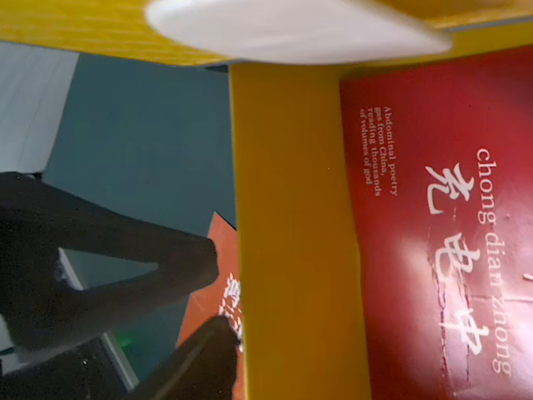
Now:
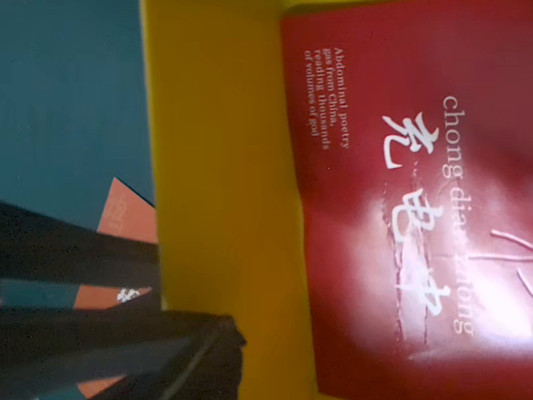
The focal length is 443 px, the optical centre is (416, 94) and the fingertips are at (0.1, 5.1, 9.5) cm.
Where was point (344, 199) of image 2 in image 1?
[394, 241]
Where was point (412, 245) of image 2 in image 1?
[453, 285]
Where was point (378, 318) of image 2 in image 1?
[425, 354]
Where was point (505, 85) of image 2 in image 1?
[524, 136]
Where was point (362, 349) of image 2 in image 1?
[412, 383]
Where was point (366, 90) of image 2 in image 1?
[411, 144]
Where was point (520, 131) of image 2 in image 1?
out of view
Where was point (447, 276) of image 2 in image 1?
[486, 316]
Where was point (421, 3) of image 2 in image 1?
[449, 65]
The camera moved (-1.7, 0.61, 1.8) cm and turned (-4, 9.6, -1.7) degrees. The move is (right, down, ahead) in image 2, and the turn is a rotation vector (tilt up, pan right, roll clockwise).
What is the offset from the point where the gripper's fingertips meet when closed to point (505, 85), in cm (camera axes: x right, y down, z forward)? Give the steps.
In image 1: (524, 136)
Lens distortion: small
With the camera's turn undone = (524, 136) rotated by (4, -9.6, 1.7) degrees = (447, 106)
Parallax in x = 447 - 505 = -58 px
Pixels from centre = 447 - 416 = 31 px
Depth = (focal length · move right - pixels from centre · move ahead) / parallax = (443 · (-1.7) - 31 · 1.8) / (-58) = (-753.1 - 55.8) / (-58) = -808.9 / (-58) = 13.9 cm
Right of the camera = (x - centre x) · depth / focal length = (505 - 416) · 13.9 / 443 = 2.8 cm
Down from the camera = (y - centre y) · depth / focal length = (85 - 94) · 13.9 / 443 = -0.3 cm
From the fingertips = (right, down, depth) - fingertips = (2.8, -0.3, 13.9) - (0.1, 5.1, 9.5) = (2.7, -5.4, 4.4) cm
Between the fingers? no
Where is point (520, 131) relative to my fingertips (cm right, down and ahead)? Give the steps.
In image 1: out of view, so can't triangulate
Depth ≈ 13.7 cm
Right of the camera = (x - centre x) · depth / focal length = (520 - 416) · 13.7 / 443 = 3.2 cm
Down from the camera = (y - centre y) · depth / focal length = (131 - 94) · 13.7 / 443 = 1.1 cm
From the fingertips = (right, down, depth) - fingertips = (3.2, 1.1, 13.7) - (0.1, 5.1, 9.5) = (3.1, -4.0, 4.2) cm
Between the fingers? no
